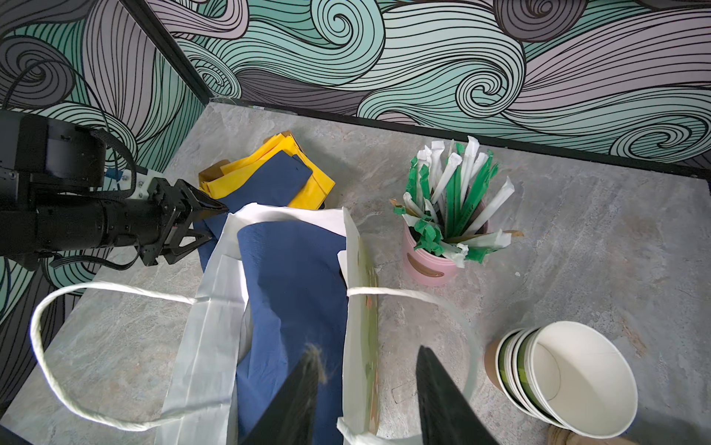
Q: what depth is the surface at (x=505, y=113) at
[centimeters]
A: 52.1 cm
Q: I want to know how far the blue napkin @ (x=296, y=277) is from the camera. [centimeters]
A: 21.9 cm
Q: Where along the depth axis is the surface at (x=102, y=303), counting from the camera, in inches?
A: 19.1 in
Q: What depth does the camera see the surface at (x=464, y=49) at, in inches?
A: 17.4 in
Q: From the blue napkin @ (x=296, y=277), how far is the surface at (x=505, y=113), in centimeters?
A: 52.8 cm
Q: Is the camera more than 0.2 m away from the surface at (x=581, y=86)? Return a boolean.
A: True
